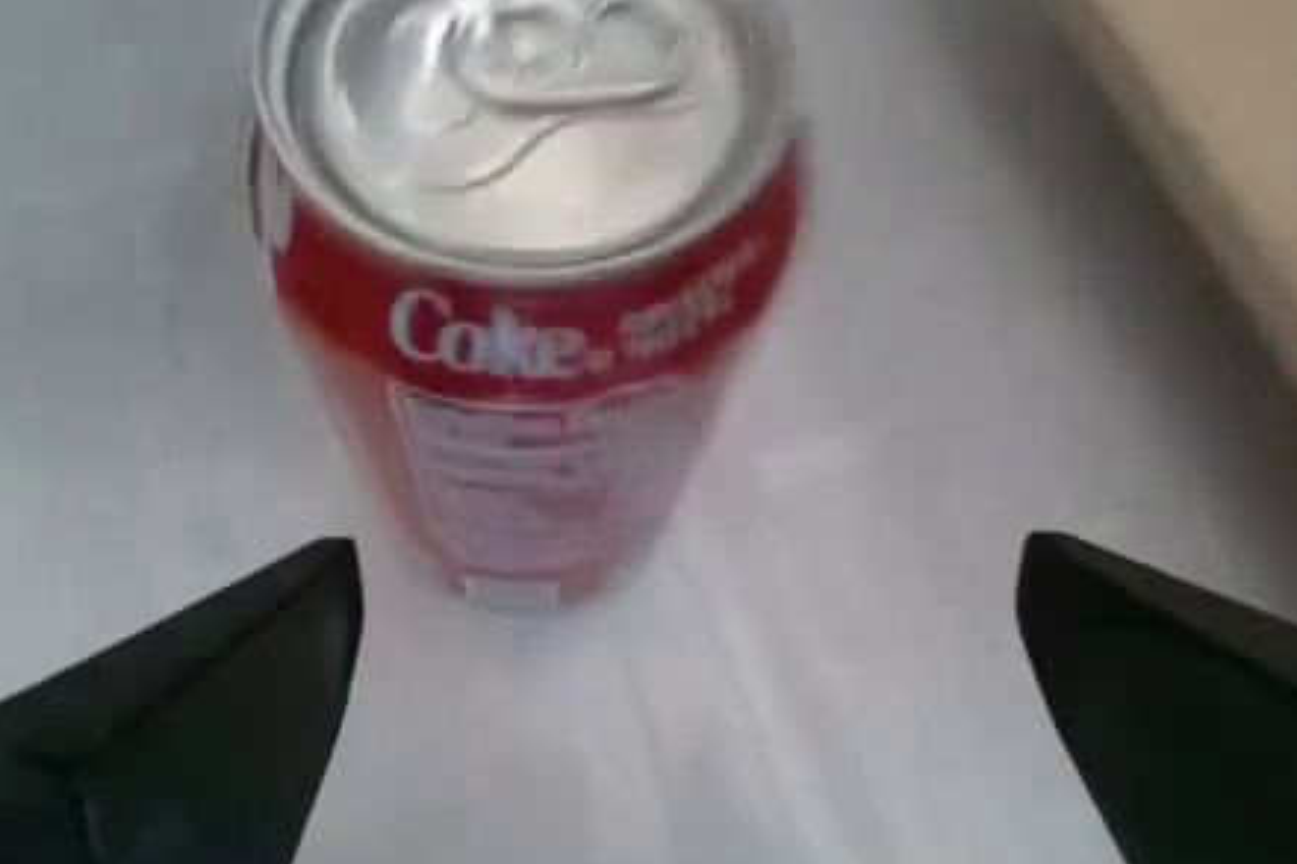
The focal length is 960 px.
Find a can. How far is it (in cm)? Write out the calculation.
Position in the image: (526, 172)
Endpoints: (272, 256), (788, 256)
Apparent size = 788 - 272 = 516 px
Physical size ~ 5.7 cm
Distance = focal length * physical size / apparent size = 960 * 5.7 / 516 = 10.6 cm
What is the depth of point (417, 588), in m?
0.20
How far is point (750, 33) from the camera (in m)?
0.10
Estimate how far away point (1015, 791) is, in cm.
19.1
